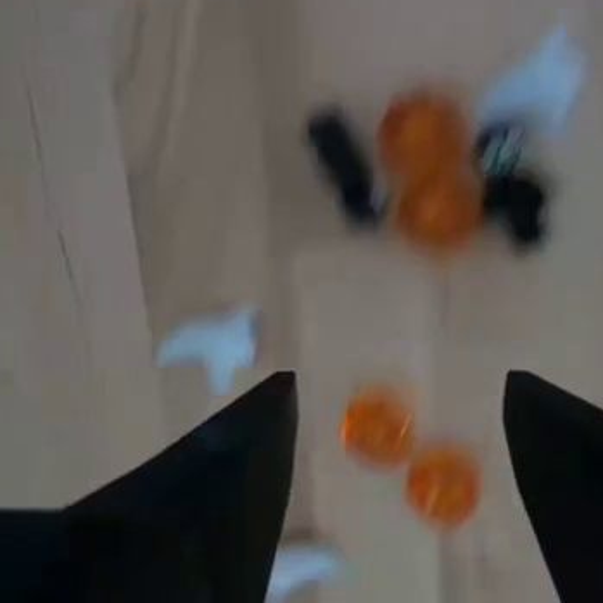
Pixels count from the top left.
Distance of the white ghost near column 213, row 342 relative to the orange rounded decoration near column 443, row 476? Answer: approximately 8.1 centimetres
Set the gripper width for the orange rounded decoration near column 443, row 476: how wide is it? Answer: approximately 2.2 centimetres
